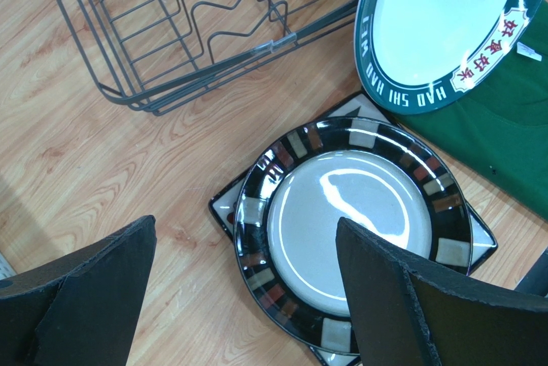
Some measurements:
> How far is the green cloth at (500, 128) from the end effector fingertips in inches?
12.7
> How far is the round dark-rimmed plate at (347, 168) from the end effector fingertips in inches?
8.6
